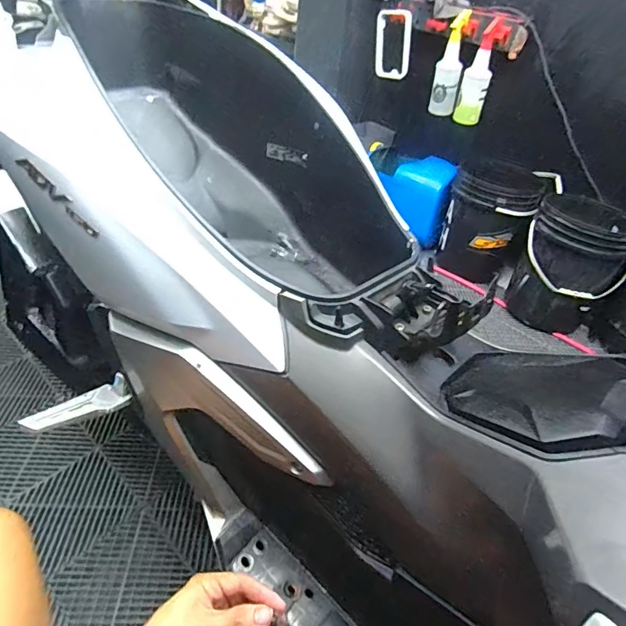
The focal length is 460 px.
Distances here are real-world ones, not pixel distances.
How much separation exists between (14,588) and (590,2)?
194.5 centimetres

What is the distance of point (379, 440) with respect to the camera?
0.473 m

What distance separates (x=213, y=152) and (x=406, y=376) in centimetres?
56.4

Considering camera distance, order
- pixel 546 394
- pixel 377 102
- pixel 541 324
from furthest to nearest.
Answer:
1. pixel 377 102
2. pixel 541 324
3. pixel 546 394

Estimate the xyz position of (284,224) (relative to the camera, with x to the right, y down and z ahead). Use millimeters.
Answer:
(-50, -156, 812)

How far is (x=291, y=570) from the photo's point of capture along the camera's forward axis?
61.8 centimetres

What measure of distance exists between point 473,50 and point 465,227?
1.855 feet

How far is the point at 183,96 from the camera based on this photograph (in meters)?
0.820

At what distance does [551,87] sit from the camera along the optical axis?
5.079ft

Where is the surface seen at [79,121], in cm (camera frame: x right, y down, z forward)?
(-32.3, -26.5, 63.5)

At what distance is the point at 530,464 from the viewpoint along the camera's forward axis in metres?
0.350

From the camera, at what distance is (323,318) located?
482 millimetres

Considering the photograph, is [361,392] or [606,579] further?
[361,392]

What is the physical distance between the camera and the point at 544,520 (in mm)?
322

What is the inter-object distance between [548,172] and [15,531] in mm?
1774

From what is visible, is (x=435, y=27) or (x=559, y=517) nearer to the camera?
(x=559, y=517)

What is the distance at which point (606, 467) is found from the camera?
1.078 ft

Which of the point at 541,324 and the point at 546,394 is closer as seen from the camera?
the point at 546,394

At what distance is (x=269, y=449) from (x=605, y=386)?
34.5 centimetres

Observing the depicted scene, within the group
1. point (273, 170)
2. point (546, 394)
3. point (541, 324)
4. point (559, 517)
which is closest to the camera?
point (559, 517)

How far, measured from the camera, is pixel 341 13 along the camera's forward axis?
1.650 meters

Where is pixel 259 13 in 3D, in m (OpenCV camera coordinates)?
(-0.238, -1.343, 2.035)

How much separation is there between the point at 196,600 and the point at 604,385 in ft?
1.336
